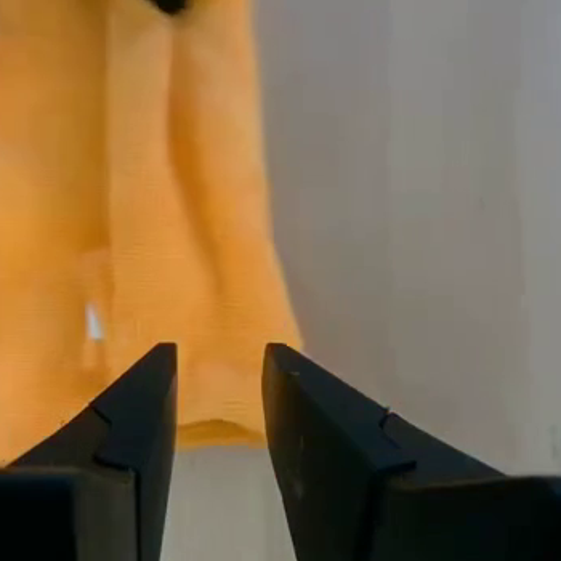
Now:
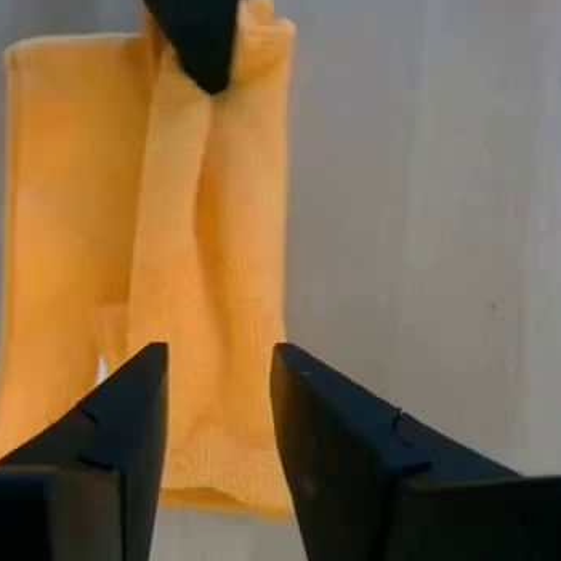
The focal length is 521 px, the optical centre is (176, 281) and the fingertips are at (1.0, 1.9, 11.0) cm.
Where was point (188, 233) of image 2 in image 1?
[162, 159]
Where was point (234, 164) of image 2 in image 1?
[204, 87]
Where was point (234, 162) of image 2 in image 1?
[203, 85]
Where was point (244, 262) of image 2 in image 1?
[225, 192]
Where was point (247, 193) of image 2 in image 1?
[221, 117]
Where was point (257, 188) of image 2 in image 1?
[230, 111]
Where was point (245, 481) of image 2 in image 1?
[249, 408]
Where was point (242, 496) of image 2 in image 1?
[248, 422]
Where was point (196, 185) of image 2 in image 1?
[165, 107]
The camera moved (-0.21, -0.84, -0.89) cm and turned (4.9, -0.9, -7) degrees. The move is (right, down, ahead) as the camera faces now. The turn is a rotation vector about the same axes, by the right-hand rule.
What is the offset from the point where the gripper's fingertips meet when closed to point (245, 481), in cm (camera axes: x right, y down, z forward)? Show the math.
In image 1: (249, 408)
Lens distortion: small, but the point shifts too little to triangulate reliably
Estimated depth ≈ 17.7 cm
Right of the camera = (x − centre x) × depth ÷ focal length = (245 − 176) × 17.7 ÷ 521 = 2.3 cm
Down from the camera = (y − centre y) × depth ÷ focal length = (481 − 281) × 17.7 ÷ 521 = 6.8 cm
From the fingertips = (right, down, depth) − fingertips = (2.3, 6.8, 17.7) − (1.0, 1.9, 11.0) = (1.3, 4.9, 6.7) cm
Is that point where the fingertips would close? no
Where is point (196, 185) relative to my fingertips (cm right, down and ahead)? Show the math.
In image 1: (165, 107)
Lens distortion: small
With the camera's turn undone = (165, 107) rotated by (-4.9, 0.9, 7) degrees = (191, 156)
Disparity in y = 156 − 185 = -29 px
Pixels from centre = 156 − 281 = -125 px
Depth = (focal length × move down − pixels from centre × move ahead) ÷ disparity = (521 × (-0.84) − (-125) × (-0.89)) ÷ (-29) = (-437.64 − 111.25) ÷ (-29) = -548.89 ÷ (-29) = 18.9 cm
Right of the camera = (x − centre x) × depth ÷ focal length = (196 − 176) × 18.9 ÷ 521 = 0.7 cm
Down from the camera = (y − centre y) × depth ÷ focal length = (185 − 281) × 18.9 ÷ 521 = -3.5 cm
From the fingertips = (right, down, depth) − fingertips = (0.7, -3.5, 18.9) − (1.0, 1.9, 11.0) = (-0.3, -5.4, 7.9) cm
Is that point where the fingertips would close? no
